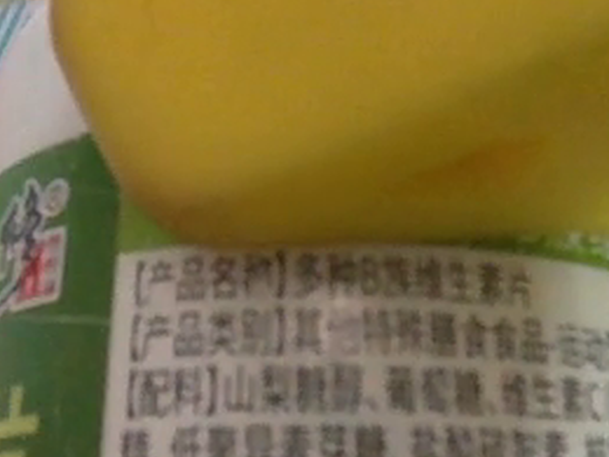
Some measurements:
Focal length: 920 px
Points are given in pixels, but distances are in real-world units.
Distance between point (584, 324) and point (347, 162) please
0.6 inches.
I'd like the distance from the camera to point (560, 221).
1.6 inches.
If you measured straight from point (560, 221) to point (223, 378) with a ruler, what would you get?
0.7 inches.
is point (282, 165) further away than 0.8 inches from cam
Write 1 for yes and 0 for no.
1
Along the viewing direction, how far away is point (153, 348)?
1.7 inches.
